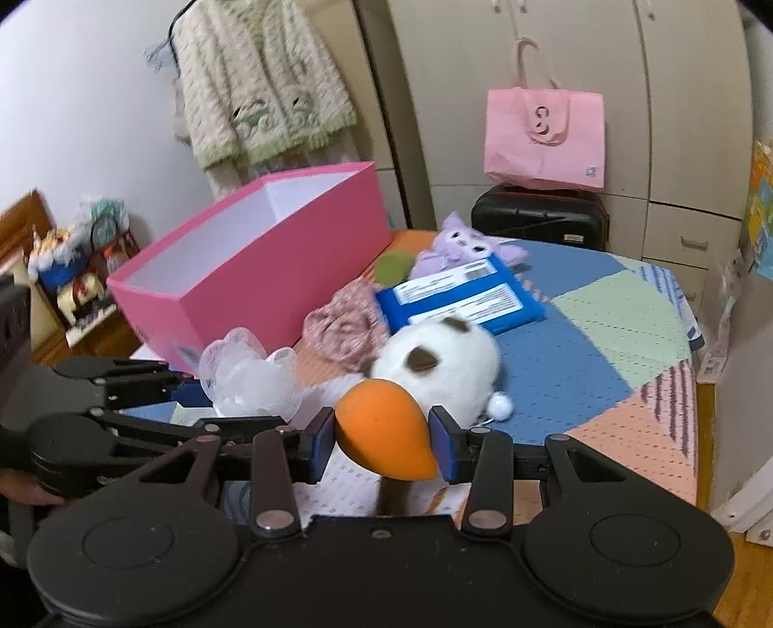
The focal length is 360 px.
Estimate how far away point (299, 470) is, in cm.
10.0
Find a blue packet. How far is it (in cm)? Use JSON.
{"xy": [464, 295], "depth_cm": 29.6}
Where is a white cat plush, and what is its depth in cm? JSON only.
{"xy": [437, 365], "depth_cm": 19.3}
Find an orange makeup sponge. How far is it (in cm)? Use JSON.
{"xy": [384, 428], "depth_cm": 13.1}
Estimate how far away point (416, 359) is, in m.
0.198
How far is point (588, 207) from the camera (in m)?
0.730
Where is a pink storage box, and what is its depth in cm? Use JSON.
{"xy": [271, 271], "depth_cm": 29.3}
